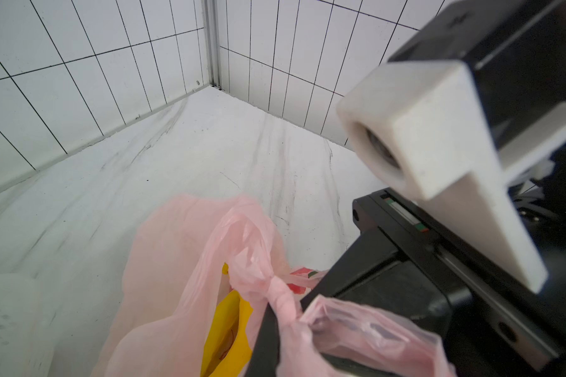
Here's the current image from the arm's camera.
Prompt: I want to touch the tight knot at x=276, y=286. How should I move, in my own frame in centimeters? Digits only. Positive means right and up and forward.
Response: 0, 1, 0

